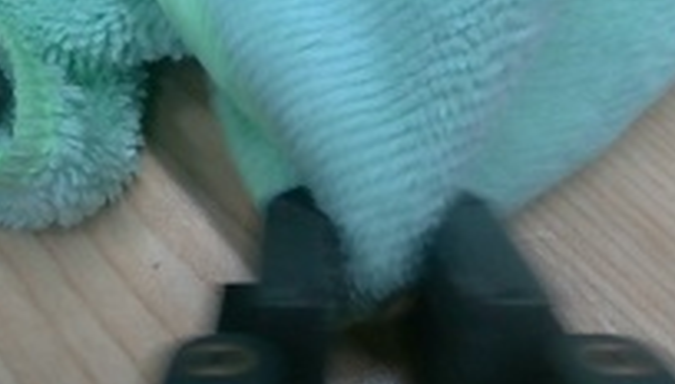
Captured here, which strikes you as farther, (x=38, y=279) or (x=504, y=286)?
(x=38, y=279)

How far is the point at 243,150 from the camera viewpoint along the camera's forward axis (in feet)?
0.39

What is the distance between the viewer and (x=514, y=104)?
9.8cm

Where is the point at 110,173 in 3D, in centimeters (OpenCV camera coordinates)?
(-3.8, -0.3, 12.0)

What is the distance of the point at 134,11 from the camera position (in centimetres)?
10.0

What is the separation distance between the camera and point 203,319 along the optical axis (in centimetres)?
11.2

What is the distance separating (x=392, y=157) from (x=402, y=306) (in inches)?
0.82

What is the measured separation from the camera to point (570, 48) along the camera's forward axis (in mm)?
101

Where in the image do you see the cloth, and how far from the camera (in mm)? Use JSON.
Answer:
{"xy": [435, 4], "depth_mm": 85}

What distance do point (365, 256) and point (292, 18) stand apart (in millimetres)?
30

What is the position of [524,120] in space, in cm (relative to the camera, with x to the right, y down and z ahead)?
(2.5, -1.0, 9.9)

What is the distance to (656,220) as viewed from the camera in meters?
0.12

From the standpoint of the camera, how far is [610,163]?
11.9cm

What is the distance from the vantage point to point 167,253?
0.386ft

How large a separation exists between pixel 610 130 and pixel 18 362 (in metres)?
0.10

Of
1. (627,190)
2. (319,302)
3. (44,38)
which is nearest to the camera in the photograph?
(319,302)

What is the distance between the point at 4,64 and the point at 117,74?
2.2 centimetres

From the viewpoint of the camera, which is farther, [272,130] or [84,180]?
[84,180]
